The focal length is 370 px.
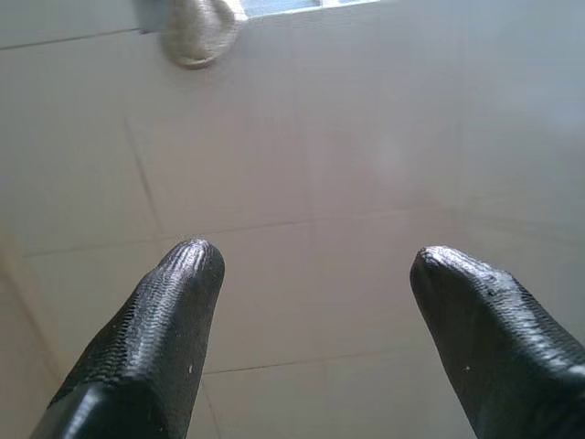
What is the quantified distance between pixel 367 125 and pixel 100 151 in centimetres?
31.2

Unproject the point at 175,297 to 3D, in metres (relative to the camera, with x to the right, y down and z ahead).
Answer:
(-0.023, 0.015, 0.071)

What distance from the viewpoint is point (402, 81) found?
1.362 ft

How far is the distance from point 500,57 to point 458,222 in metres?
0.201

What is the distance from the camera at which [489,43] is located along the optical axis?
15.89 inches

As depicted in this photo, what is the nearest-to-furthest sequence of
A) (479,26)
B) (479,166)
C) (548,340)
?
(548,340), (479,26), (479,166)

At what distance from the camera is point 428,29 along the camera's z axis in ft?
1.298

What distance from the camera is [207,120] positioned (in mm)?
421

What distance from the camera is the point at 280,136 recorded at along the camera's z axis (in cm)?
43.3

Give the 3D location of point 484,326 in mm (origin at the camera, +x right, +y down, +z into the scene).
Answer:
(36, 20, 70)

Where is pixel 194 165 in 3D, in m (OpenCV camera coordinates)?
(-0.120, -0.064, 0.443)

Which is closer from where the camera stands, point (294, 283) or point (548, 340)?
point (548, 340)

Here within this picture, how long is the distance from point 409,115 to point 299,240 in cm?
20.4

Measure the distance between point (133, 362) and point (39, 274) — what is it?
0.543m

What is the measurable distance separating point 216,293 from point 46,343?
564 millimetres

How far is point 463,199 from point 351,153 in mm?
162

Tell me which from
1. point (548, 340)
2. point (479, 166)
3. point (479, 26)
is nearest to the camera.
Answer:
point (548, 340)

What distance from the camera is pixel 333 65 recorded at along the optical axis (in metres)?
0.405

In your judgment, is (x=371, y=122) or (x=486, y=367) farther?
(x=371, y=122)

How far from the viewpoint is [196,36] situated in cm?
36.8

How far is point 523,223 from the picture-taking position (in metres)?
0.495

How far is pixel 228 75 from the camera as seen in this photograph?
40.2cm

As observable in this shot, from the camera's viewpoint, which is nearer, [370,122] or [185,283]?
[185,283]
